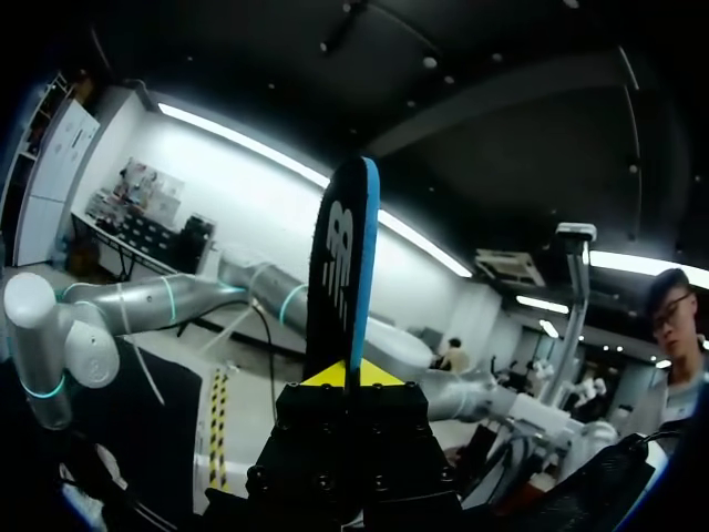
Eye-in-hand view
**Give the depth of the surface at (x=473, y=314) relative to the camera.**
~4.31 metres

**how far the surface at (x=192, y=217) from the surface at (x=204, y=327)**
~1.49 metres

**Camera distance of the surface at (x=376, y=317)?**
~3.78 metres

